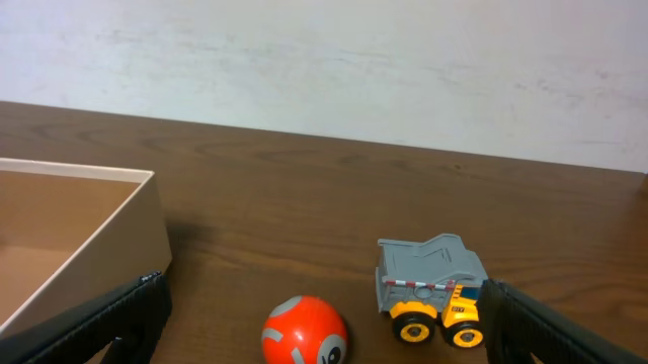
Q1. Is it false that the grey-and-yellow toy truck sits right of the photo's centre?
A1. No

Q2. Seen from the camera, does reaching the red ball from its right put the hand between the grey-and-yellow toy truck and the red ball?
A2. Yes

